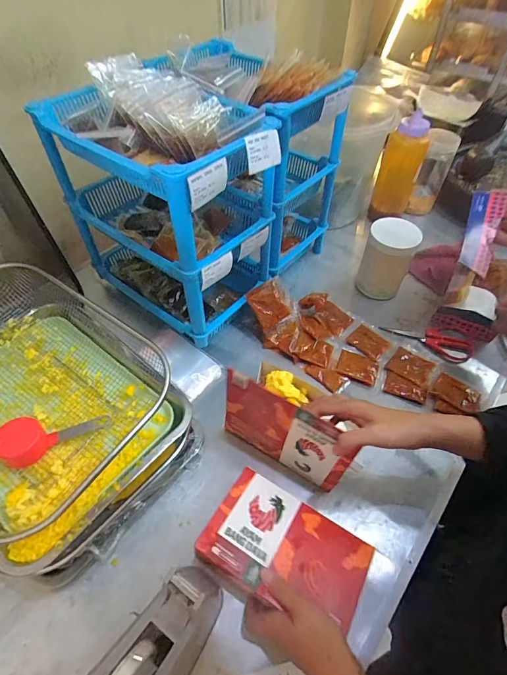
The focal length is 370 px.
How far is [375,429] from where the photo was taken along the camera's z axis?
1.207ft

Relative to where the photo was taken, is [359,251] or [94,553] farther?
[359,251]

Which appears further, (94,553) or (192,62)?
(192,62)

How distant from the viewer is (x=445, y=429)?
1.237 feet

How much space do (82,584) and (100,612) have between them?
37 millimetres

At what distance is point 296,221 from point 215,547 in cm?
62.4

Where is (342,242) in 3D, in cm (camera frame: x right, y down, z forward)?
(19.1, -20.6, 79.4)

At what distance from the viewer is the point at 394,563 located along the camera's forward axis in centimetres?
45.3

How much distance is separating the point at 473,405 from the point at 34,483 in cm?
62.2

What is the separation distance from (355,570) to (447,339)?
43.4 cm

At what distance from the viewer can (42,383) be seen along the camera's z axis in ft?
1.706

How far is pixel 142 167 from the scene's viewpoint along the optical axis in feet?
1.345

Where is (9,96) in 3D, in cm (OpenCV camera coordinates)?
(-41.0, -40.5, 61.7)

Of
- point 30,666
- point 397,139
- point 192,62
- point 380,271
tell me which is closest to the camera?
point 30,666

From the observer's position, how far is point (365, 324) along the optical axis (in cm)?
67.4

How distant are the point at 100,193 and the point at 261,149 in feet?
0.976

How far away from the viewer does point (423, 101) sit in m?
1.061

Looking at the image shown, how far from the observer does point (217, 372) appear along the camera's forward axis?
1.967 ft

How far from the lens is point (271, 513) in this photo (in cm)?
42.9

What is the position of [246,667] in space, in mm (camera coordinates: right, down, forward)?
(-7, 346, 385)

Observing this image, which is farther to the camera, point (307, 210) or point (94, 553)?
point (307, 210)

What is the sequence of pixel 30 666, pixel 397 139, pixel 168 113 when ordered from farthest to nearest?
pixel 397 139 → pixel 168 113 → pixel 30 666

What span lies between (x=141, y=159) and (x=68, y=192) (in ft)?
0.532
